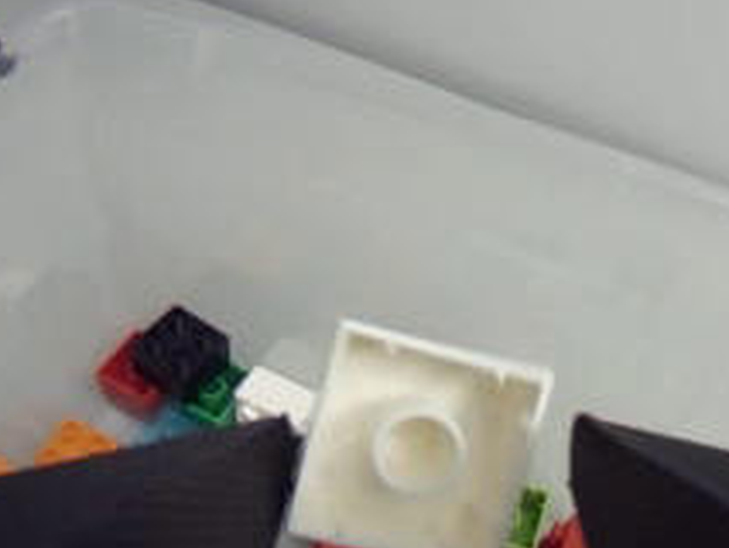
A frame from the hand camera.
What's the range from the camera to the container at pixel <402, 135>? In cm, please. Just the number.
23.5
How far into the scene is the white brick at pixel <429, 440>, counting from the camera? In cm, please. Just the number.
11.4
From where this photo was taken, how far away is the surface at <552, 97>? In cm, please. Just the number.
50.3
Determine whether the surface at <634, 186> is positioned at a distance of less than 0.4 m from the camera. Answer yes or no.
Yes
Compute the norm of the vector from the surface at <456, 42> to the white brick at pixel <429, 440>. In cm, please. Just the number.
44.8
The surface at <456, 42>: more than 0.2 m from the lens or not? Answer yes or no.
Yes
